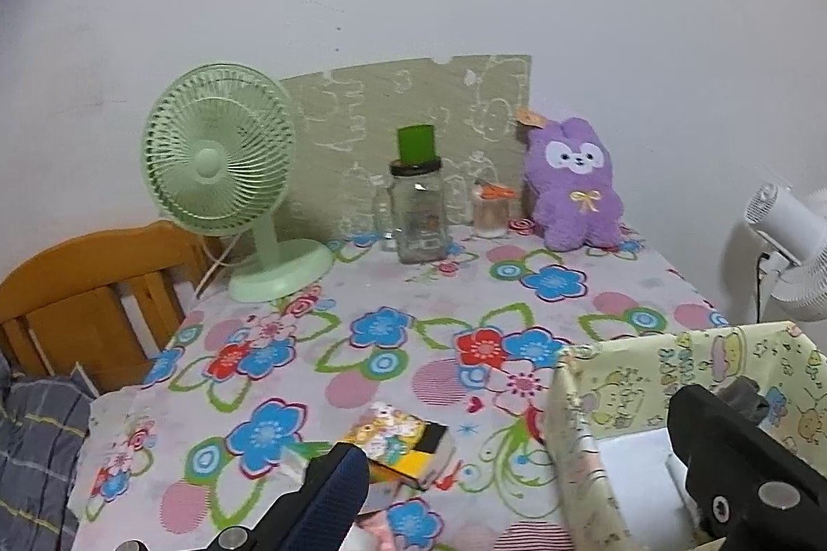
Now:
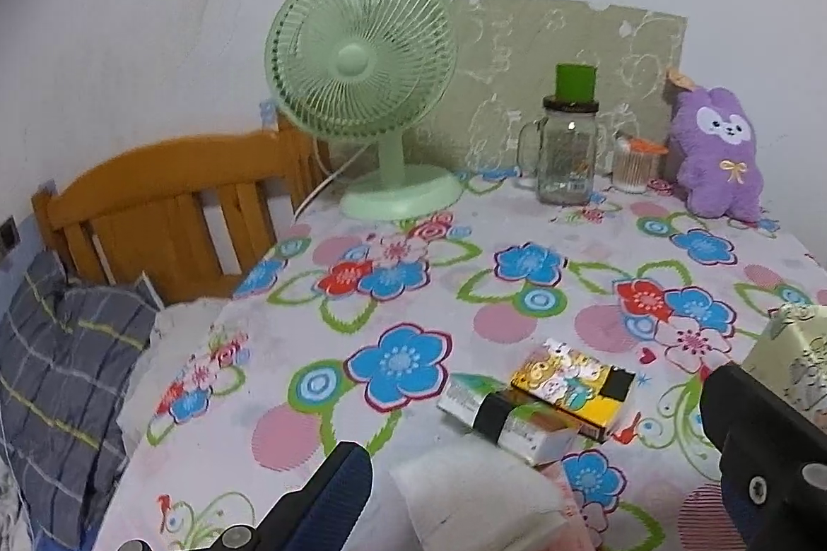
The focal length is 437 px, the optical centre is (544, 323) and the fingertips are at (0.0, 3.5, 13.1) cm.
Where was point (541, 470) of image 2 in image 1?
[366, 518]
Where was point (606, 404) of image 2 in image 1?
[418, 457]
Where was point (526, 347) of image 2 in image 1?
[362, 411]
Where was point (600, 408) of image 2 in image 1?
[412, 461]
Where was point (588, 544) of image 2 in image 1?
out of view
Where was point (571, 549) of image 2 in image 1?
out of view
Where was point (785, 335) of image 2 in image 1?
[559, 379]
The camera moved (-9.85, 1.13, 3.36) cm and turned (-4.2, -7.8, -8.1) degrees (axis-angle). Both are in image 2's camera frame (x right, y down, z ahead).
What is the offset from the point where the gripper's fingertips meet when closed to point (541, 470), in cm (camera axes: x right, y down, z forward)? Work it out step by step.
Match in image 1: (366, 518)
Lens distortion: too large to triangulate
Depth ≈ 25.0 cm
Right of the camera ≈ -0.2 cm
Down from the camera ≈ 8.7 cm
Offset = (right, down, depth) − fingertips = (-0.2, 8.7, 25.0) − (0.0, 3.5, 13.1) = (-0.2, 5.2, 11.9) cm
Between the fingers? no
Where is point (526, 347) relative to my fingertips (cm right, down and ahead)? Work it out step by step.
Match in image 1: (362, 411)
Lens distortion: too large to triangulate
Depth ≈ 34.6 cm
Right of the camera = (x − centre x) × depth / focal length = (526 − 544) × 34.6 / 437 = -1.4 cm
Down from the camera = (y − centre y) × depth / focal length = (347 − 323) × 34.6 / 437 = 1.9 cm
Offset = (right, down, depth) − fingertips = (-1.4, 1.9, 34.6) − (0.0, 3.5, 13.1) = (-1.4, -1.6, 21.5) cm
Between the fingers? no
